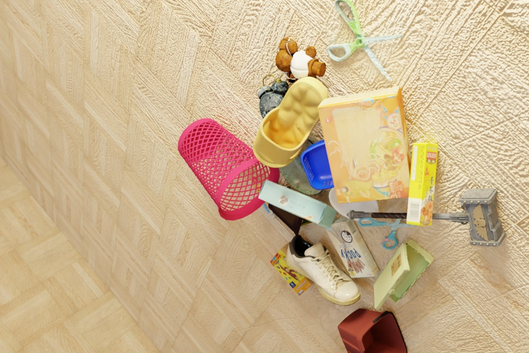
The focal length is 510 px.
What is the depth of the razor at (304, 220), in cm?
127.3
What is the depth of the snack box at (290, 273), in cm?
140.2
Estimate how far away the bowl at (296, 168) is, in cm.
115.5
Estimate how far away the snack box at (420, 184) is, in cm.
91.7
